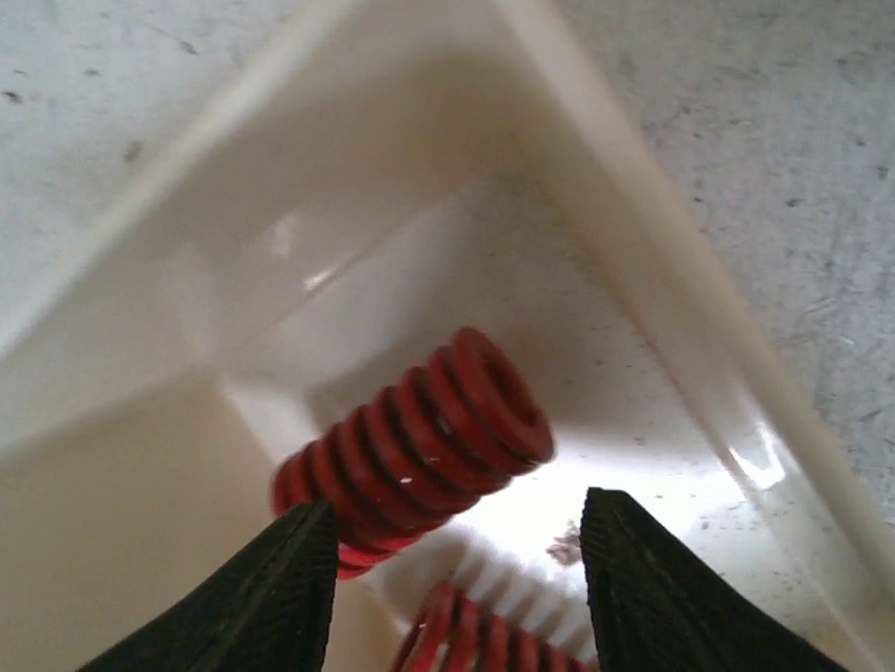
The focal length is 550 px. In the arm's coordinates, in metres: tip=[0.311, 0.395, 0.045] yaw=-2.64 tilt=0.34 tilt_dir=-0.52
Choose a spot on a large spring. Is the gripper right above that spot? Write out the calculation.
Large spring: at (414, 440)
Where the gripper would land: (453, 509)
Offset right in the picture: about -0.006 m
Offset up in the picture: about 0.014 m
Picture right, in the arm's axes = (cos(yaw), sin(yaw)) = (cos(-2.64), sin(-2.64)) = (-0.877, -0.481)
Picture up, in the arm's axes = (-sin(yaw), cos(yaw)) = (0.481, -0.877)
Move = offset right * picture right + offset up * picture up = -0.006 * (-0.877, -0.481) + 0.014 * (0.481, -0.877) = (0.012, -0.009) m
Goal = tip + move = (0.311, 0.395) + (0.012, -0.009) = (0.323, 0.386) m
Distance to move = sqrt(0.012^2 + (-0.009)^2) = 0.015 m
Lined up (within 0.02 m)? 0.015 < 0.02, so yes
